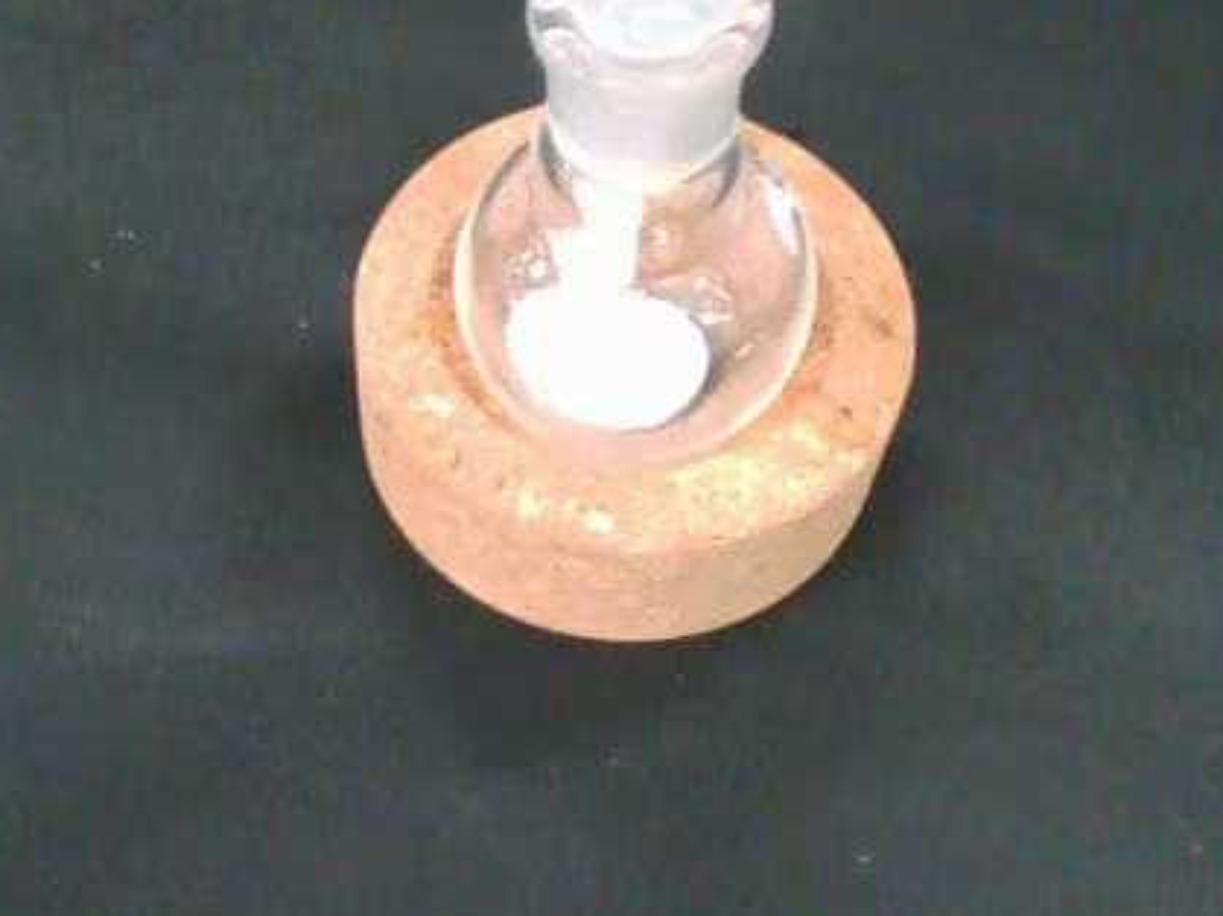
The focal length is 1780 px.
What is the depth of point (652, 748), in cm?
24.9
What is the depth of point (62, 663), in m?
0.256
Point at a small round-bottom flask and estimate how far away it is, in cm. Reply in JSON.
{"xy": [631, 258], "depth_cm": 22.8}
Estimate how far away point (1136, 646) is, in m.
0.257
